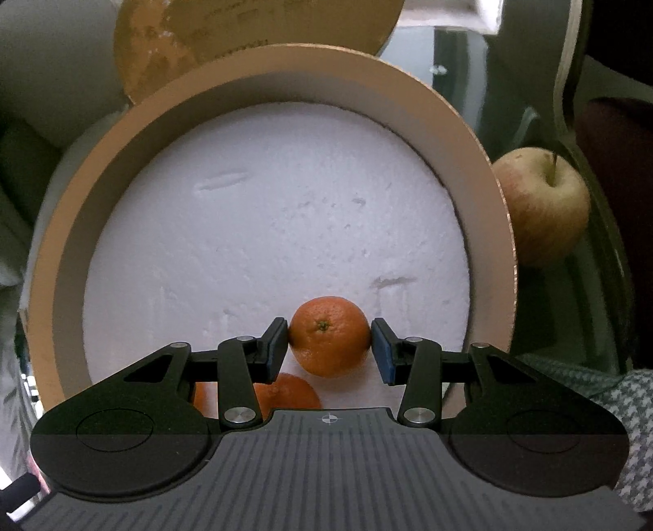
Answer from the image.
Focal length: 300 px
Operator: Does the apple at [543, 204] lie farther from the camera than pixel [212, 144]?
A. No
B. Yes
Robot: A
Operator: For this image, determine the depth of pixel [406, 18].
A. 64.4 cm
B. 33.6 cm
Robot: B
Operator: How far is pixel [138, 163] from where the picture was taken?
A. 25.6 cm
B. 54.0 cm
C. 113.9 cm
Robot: A
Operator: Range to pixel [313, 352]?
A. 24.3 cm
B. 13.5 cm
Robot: B
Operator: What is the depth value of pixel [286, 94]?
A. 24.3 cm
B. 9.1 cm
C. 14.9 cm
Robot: A
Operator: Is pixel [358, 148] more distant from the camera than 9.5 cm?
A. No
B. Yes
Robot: B
